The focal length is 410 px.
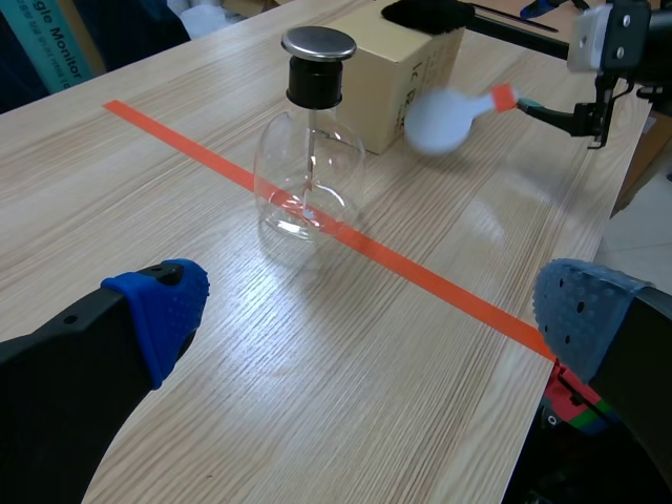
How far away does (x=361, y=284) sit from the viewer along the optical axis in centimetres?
33.4

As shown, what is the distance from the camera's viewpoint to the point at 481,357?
0.30m

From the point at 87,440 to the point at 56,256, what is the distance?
1.040ft

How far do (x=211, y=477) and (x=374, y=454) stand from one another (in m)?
0.10

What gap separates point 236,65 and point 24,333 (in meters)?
0.42

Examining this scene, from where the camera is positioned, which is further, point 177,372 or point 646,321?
point 177,372

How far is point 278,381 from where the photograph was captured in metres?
0.28

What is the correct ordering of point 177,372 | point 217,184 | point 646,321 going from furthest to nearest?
point 217,184, point 177,372, point 646,321

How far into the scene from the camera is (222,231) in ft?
1.18

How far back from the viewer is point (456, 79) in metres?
0.57

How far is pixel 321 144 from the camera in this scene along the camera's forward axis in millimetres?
308

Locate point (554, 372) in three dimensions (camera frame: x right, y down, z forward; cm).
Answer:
(15.9, 8.2, 30.2)

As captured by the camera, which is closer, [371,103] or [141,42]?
[371,103]

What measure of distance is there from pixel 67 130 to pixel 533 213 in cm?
49.1

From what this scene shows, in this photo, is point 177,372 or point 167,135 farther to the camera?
point 167,135

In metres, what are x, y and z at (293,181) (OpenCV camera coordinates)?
(-0.036, -0.062, 0.320)

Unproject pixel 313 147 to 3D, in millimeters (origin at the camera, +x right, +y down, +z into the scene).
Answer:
(-19, -84, 307)

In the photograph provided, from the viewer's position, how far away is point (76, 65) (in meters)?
0.55

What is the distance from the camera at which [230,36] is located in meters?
0.61

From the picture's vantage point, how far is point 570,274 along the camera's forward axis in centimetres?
9.4

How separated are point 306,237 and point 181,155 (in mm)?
174

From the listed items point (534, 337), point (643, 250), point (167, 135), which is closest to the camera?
point (534, 337)

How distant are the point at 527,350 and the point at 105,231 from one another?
354 millimetres
